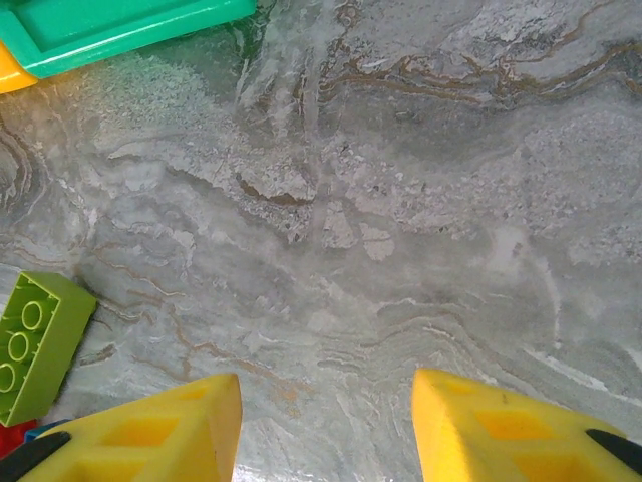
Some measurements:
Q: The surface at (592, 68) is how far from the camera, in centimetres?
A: 13.7 centimetres
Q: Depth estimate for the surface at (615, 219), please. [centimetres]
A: 12.9 centimetres
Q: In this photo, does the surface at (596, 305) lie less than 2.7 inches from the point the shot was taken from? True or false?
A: False
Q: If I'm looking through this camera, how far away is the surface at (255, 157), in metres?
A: 0.178 metres
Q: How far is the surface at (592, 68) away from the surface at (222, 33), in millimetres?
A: 161 millimetres
